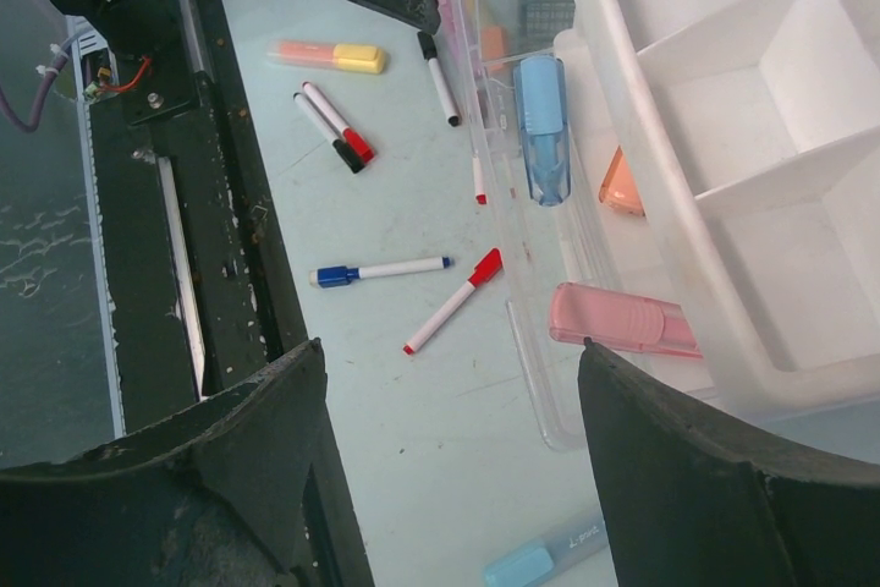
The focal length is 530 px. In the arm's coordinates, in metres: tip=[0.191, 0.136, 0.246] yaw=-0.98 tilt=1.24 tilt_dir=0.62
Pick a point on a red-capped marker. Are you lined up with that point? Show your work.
Red-capped marker: pixel (489, 265)
Spot straight below the gripper: (487, 432)
Error right in the image ≈ 0.005 m
Error up in the image ≈ 0.122 m
Image right, in the arm's axes = (cos(yaw), sin(yaw)) = (cos(-0.98), sin(-0.98)) = (0.557, -0.830)
Image up, in the arm's axes = (-sin(yaw), cos(yaw)) = (0.830, 0.557)
Move = error right · image right + error up · image up = 0.005 · (0.557, -0.830) + 0.122 · (0.830, 0.557) = (0.104, 0.064) m
Goal = tip + move = (0.191, 0.136) + (0.104, 0.064) = (0.295, 0.200) m
Distance to move = √(0.104² + 0.064²) = 0.122 m
Lined up (within 0.02 m)? 0.122 ≥ 0.02, so no
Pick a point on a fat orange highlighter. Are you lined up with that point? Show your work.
Fat orange highlighter: pixel (350, 58)
Spot straight below the gripper: (487, 432)
Error right in the image ≈ -0.116 m
Error up in the image ≈ 0.330 m
Image right, in the arm's axes = (cos(yaw), sin(yaw)) = (cos(-0.98), sin(-0.98)) = (0.557, -0.830)
Image up, in the arm's axes = (-sin(yaw), cos(yaw)) = (0.830, 0.557)
Move = error right · image right + error up · image up = -0.116 · (0.557, -0.830) + 0.330 · (0.830, 0.557) = (0.209, 0.280) m
Goal = tip + move = (0.191, 0.136) + (0.209, 0.280) = (0.400, 0.416) m
Distance to move = √(0.209² + 0.280²) = 0.349 m
Lined up (within 0.02 m)? 0.349 ≥ 0.02, so no
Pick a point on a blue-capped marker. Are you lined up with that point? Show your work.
Blue-capped marker: pixel (339, 275)
Spot straight below the gripper: (487, 432)
Error right in the image ≈ -0.113 m
Error up in the image ≈ 0.119 m
Image right, in the arm's axes = (cos(yaw), sin(yaw)) = (cos(-0.98), sin(-0.98)) = (0.557, -0.830)
Image up, in the arm's axes = (-sin(yaw), cos(yaw)) = (0.830, 0.557)
Move = error right · image right + error up · image up = -0.113 · (0.557, -0.830) + 0.119 · (0.830, 0.557) = (0.036, 0.160) m
Goal = tip + move = (0.191, 0.136) + (0.036, 0.160) = (0.227, 0.296) m
Distance to move = √(0.036² + 0.160²) = 0.164 m
Lined up (within 0.02 m)? 0.164 ≥ 0.02, so no
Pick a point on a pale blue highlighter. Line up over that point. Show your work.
Pale blue highlighter: pixel (540, 70)
Spot straight below the gripper: (487, 432)
Error right in the image ≈ 0.039 m
Error up in the image ≈ 0.169 m
Image right, in the arm's axes = (cos(yaw), sin(yaw)) = (cos(-0.98), sin(-0.98)) = (0.557, -0.830)
Image up, in the arm's axes = (-sin(yaw), cos(yaw)) = (0.830, 0.557)
Move = error right · image right + error up · image up = 0.039 · (0.557, -0.830) + 0.169 · (0.830, 0.557) = (0.162, 0.062) m
Goal = tip + move = (0.191, 0.136) + (0.162, 0.062) = (0.353, 0.198) m
Distance to move = √(0.162² + 0.062²) = 0.173 m
Already lined up (within 0.02 m)? 0.173 ≥ 0.02, so no
